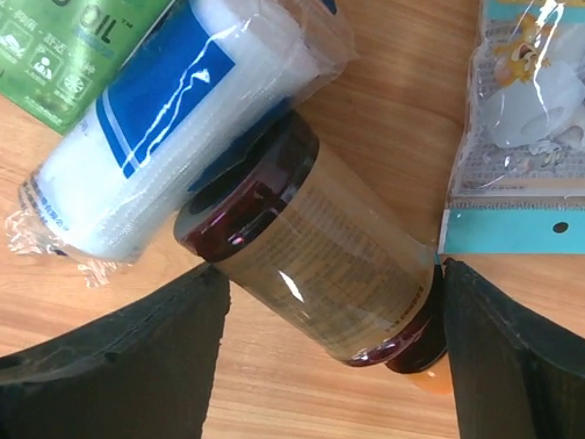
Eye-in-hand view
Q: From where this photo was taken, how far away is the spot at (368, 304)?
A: 12.8 cm
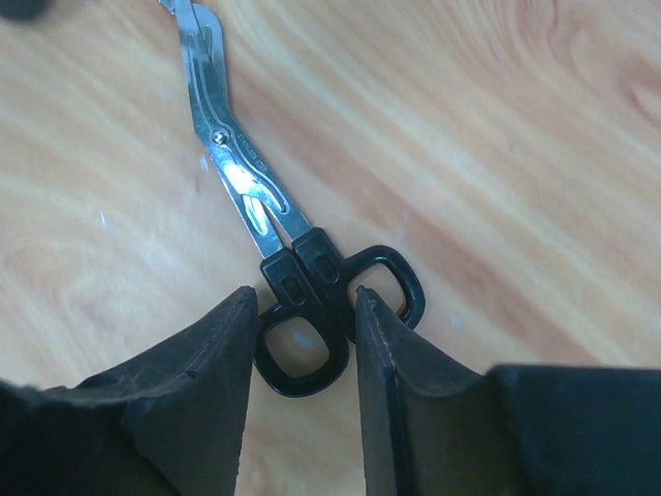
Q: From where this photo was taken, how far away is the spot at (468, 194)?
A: 15.8 cm
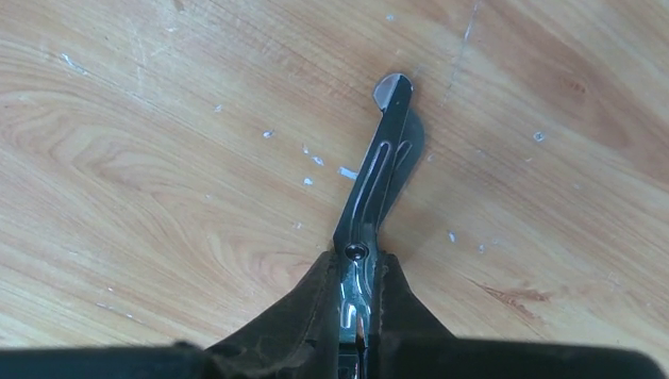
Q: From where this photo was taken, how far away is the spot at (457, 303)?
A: 15.7 cm
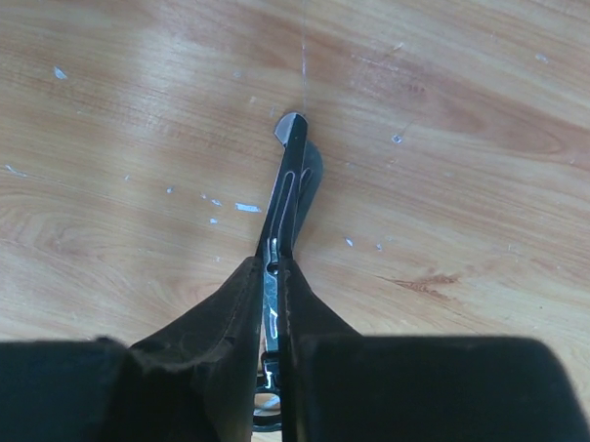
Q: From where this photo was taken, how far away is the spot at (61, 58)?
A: 12.0 cm
